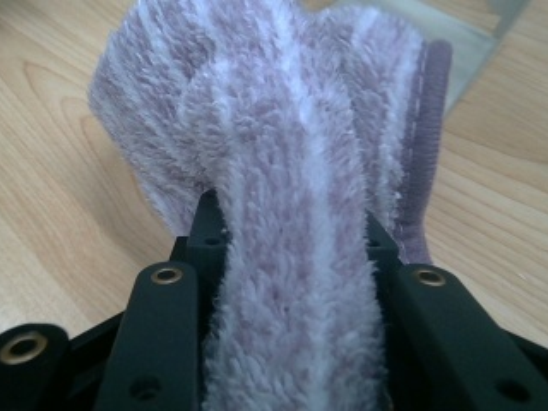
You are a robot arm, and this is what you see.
the surface at column 293, row 180 depth (from camera) (cm): 7.7
estimated 3D distance, the surface at column 5, row 221 to the surface at column 391, row 178 (cm): 11.9
real distance the surface at column 384, row 283 to the surface at column 36, row 201 (cm): 11.2
